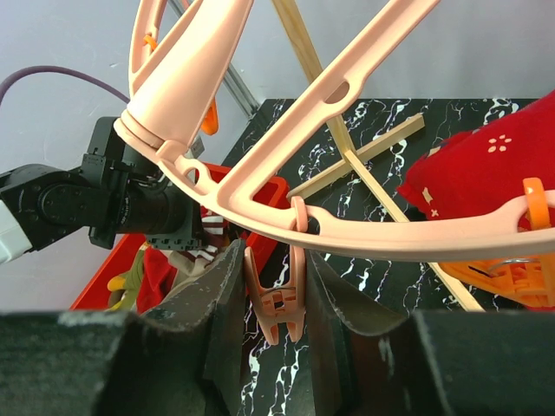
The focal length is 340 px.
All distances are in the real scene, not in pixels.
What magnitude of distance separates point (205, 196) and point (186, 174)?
2.8cm

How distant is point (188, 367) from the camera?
1.92 inches

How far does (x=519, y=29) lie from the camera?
44.1 centimetres

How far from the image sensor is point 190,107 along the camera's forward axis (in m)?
0.15

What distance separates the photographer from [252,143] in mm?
762

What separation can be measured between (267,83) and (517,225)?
775mm

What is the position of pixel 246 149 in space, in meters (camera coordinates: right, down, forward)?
(-0.076, -0.139, 0.759)

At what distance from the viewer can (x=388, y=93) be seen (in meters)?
0.64

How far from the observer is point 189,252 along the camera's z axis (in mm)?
498

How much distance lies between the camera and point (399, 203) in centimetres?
50.9

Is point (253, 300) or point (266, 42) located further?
point (266, 42)

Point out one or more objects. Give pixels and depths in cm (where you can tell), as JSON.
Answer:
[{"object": "clip", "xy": [276, 303], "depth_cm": 14.1}, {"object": "hanger", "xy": [390, 242]}]

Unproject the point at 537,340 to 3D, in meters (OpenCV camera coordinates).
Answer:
(0.025, 0.012, 0.032)

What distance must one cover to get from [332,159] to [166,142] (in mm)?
501

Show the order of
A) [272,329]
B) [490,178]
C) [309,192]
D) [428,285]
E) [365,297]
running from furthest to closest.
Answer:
1. [309,192]
2. [428,285]
3. [490,178]
4. [272,329]
5. [365,297]

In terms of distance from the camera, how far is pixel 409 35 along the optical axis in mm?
522

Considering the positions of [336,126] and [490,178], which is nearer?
[490,178]

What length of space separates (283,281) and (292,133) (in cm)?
42.4
